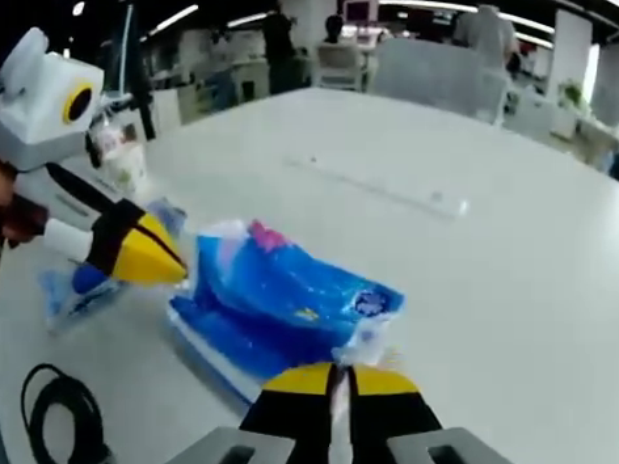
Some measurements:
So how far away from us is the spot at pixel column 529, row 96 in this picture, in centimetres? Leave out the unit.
181.4

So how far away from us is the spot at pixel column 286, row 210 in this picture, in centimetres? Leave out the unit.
32.6

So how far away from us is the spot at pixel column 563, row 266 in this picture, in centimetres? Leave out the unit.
21.8

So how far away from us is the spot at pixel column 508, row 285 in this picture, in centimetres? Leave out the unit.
21.2

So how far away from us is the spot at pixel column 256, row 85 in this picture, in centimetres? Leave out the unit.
398.4

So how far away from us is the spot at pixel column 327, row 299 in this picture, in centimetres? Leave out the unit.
16.4

